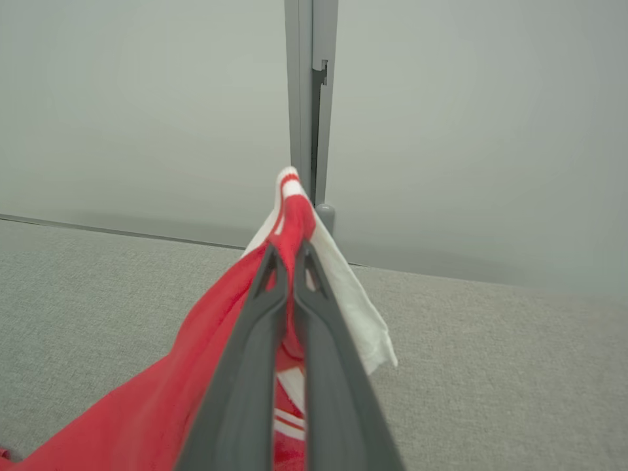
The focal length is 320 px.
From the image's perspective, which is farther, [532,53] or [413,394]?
[532,53]

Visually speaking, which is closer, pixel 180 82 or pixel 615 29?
pixel 615 29

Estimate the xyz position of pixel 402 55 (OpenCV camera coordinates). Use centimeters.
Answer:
(11.4, -23.3, 41.7)

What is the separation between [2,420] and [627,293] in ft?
3.05

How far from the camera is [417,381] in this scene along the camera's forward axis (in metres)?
0.27

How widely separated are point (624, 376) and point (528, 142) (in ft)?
1.05

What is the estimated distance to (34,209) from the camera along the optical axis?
2.539ft

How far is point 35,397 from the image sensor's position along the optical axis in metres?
0.23

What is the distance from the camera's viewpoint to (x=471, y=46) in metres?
0.40

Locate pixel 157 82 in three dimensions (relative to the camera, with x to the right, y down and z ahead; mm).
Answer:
(-250, -246, 490)

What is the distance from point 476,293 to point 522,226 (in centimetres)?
29.7

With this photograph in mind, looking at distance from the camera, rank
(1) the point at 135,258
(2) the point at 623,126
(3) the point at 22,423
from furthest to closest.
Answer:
(2) the point at 623,126 > (1) the point at 135,258 > (3) the point at 22,423

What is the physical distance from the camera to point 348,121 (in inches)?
19.31

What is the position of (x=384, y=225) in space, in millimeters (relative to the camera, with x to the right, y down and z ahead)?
(134, -20, 621)

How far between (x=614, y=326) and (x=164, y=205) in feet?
2.41

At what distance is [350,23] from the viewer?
0.40m

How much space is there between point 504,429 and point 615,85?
1.423 ft

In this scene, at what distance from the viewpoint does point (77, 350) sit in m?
0.27

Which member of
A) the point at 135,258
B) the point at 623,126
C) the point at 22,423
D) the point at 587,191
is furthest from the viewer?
the point at 587,191

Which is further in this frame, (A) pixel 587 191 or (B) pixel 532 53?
(A) pixel 587 191

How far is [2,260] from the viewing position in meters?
0.34

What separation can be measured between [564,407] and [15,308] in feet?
1.64

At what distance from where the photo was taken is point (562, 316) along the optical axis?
0.33 meters
